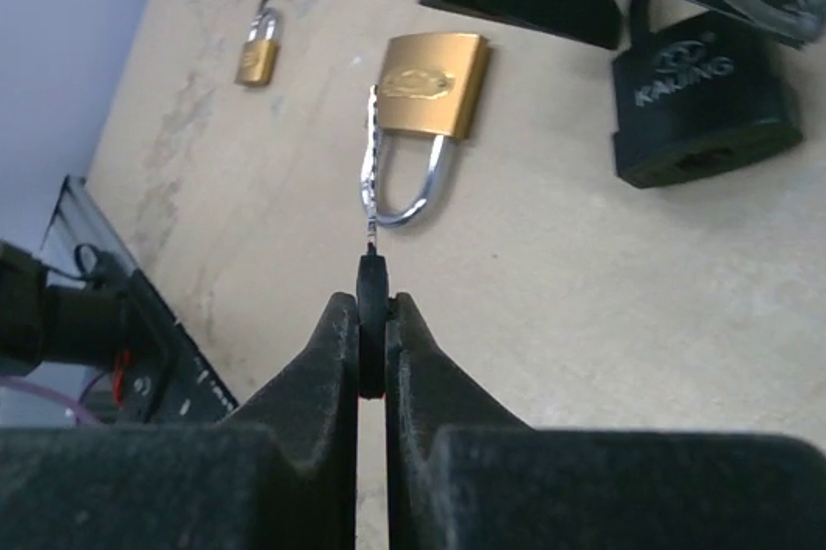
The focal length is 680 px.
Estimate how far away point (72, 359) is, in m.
0.528
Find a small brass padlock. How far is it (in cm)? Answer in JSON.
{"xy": [260, 47], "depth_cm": 48.1}
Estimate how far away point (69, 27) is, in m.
0.717
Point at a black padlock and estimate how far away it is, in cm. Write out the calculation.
Pixel: (705, 97)
Opposite edges: (615, 86), (787, 86)
Apparent span = 787 − 615 = 172 px
Actual span ≈ 5.5 cm
Distance from the camera = focal length × actual span / apparent span = 680 × 5.5 / 172 = 21.7 cm
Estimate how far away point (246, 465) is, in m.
0.034
